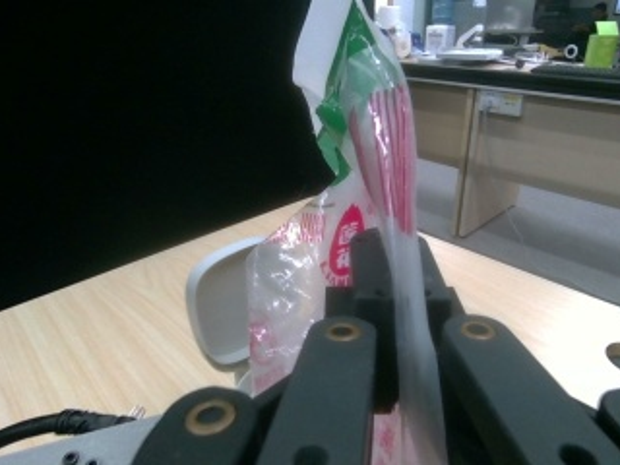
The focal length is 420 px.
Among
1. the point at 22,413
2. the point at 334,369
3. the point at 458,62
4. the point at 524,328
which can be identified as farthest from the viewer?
the point at 458,62

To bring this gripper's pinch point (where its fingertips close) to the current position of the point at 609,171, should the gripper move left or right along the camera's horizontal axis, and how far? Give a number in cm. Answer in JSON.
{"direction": "right", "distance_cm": 105.1}

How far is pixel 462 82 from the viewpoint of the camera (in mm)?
1610

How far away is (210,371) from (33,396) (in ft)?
0.50

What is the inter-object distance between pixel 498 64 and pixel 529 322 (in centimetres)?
152.2

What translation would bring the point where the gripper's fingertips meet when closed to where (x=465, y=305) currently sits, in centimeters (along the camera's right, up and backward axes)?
(16.3, -7.8, -36.5)

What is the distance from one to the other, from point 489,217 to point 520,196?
44.5 centimetres

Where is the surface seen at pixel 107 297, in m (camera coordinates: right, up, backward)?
(-0.242, -0.078, -0.527)

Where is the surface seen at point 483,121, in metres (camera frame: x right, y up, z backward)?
(0.713, 0.458, -1.676)

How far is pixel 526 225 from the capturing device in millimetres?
2056

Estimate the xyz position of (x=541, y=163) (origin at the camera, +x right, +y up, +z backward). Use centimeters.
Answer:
(90.4, 26.9, -157.3)

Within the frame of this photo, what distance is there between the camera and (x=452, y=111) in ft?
5.73

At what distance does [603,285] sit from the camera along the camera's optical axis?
62.66 inches

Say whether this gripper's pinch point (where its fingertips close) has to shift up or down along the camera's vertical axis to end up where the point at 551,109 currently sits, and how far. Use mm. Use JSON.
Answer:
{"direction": "up", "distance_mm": 459}

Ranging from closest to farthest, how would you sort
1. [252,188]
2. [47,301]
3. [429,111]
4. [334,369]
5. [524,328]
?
[334,369]
[524,328]
[47,301]
[252,188]
[429,111]

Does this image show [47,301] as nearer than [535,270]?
Yes

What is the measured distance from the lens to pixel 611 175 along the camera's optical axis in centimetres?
141.3

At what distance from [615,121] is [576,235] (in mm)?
760

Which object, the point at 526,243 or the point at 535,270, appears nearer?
the point at 535,270

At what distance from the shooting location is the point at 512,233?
6.553ft

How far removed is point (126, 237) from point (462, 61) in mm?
1448

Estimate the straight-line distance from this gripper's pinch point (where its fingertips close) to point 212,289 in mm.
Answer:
156

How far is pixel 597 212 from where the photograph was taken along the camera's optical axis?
7.039ft

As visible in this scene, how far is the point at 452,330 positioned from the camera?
6.9 centimetres

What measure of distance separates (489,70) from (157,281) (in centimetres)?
141.8

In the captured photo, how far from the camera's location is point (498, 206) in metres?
2.08

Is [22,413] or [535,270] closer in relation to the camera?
[22,413]
